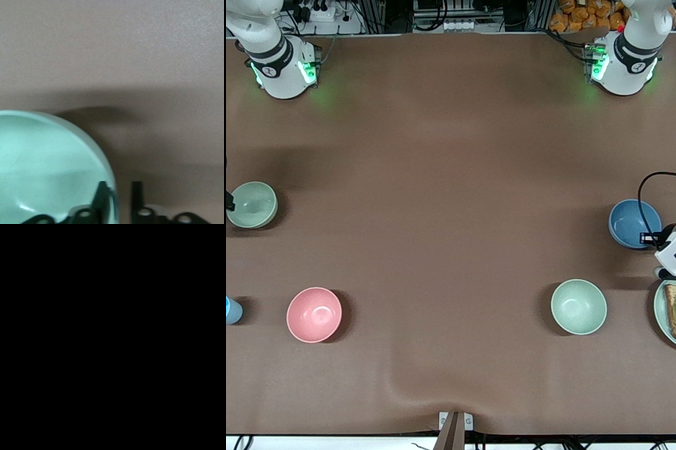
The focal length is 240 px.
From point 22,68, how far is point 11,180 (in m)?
0.092

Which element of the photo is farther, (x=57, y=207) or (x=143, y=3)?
(x=57, y=207)

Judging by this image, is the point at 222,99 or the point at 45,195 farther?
the point at 45,195

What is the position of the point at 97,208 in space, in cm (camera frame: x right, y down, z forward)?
(-0.8, 5.2, 12.8)

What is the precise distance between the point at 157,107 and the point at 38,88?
9.9cm

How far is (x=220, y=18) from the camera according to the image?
16.4 cm

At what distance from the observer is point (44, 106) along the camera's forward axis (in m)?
0.204

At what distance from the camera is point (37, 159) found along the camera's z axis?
19.6 centimetres

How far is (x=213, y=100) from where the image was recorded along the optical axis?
176 mm

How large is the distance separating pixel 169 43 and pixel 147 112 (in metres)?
0.056

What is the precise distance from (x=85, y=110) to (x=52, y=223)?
0.099 meters

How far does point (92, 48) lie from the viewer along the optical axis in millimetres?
187

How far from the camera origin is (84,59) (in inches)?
7.48

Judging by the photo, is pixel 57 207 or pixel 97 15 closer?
pixel 97 15

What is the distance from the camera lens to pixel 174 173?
7.62 inches

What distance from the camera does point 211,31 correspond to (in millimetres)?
167

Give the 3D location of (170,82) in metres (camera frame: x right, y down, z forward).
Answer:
(0.046, -0.023, 0.180)

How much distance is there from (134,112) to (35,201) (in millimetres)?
111

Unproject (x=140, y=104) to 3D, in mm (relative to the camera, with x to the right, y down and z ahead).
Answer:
(23, -6, 188)

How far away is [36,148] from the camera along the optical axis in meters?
0.194

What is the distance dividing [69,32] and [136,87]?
68 mm
